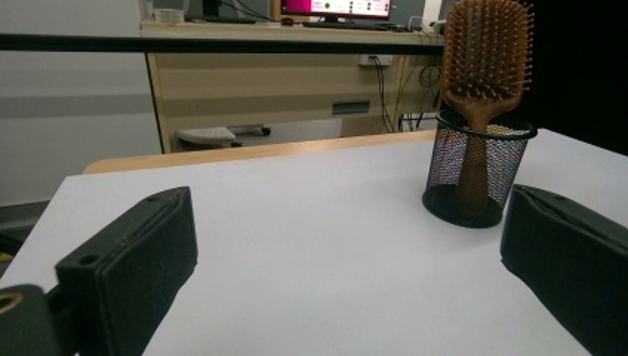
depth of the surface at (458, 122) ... 34 cm
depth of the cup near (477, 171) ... 30 cm
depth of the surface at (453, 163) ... 31 cm
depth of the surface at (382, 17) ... 178 cm
